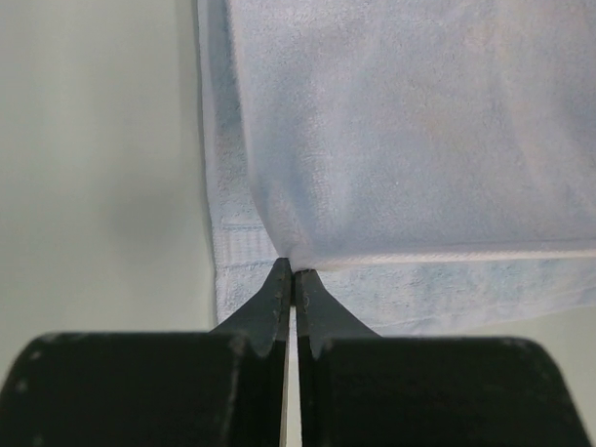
So how far away from us is the towel at <421, 132> in this picture? roughly 0.227 m
So how far away from us is the spot at pixel <233, 262> in this picture? roughly 0.215 m
So how far away from us is the spot at pixel <218, 246> in this picture? roughly 0.212 m
